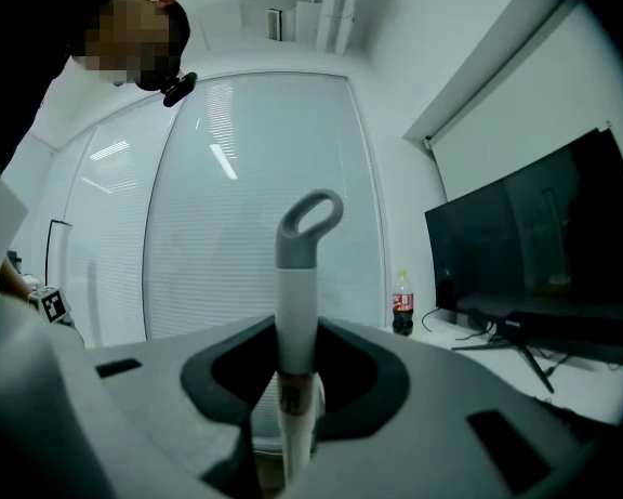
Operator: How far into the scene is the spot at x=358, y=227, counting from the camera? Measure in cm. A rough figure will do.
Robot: about 72 cm
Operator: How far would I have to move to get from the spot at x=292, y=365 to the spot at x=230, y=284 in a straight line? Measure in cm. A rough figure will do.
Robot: about 64 cm
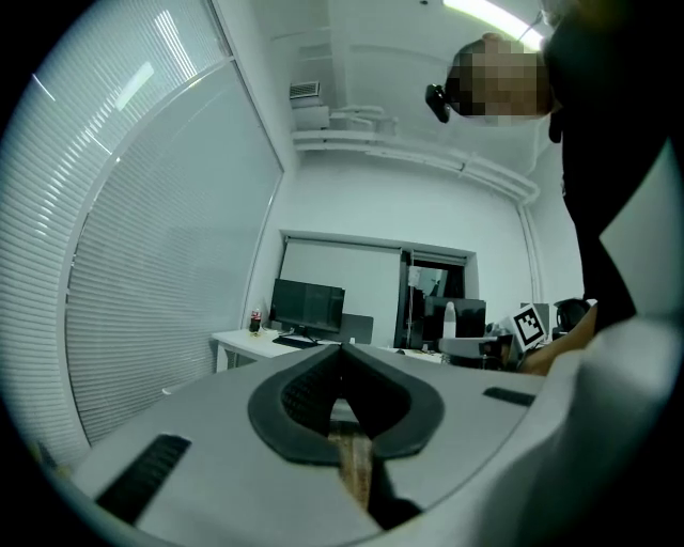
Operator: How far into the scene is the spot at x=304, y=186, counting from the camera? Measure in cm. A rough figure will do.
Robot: about 173 cm
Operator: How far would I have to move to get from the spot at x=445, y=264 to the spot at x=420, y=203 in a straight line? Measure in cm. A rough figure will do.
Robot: about 75 cm
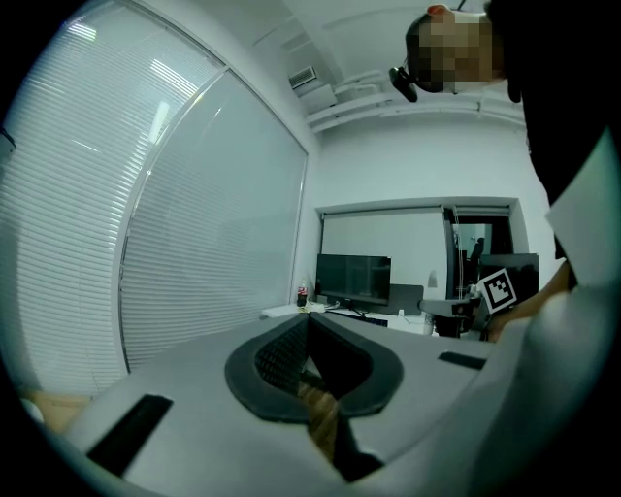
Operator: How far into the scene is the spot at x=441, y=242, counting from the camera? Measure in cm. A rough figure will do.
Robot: about 103 cm
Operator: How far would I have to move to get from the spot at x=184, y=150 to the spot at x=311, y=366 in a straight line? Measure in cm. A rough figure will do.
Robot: about 188 cm
